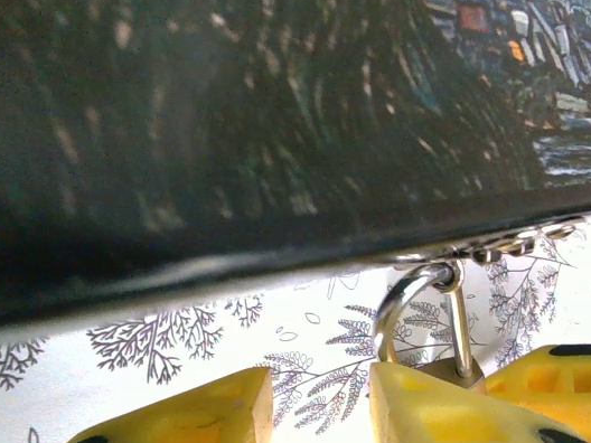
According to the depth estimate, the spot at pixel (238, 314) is 4.9 inches from the camera.
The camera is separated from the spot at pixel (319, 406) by 5.0 inches.
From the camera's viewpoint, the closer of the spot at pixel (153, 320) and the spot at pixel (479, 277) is the spot at pixel (153, 320).
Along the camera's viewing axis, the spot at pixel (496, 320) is 7.0 inches out.
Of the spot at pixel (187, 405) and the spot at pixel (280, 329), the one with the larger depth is the spot at pixel (280, 329).
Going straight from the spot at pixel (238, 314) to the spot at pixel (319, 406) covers 1.5 inches.
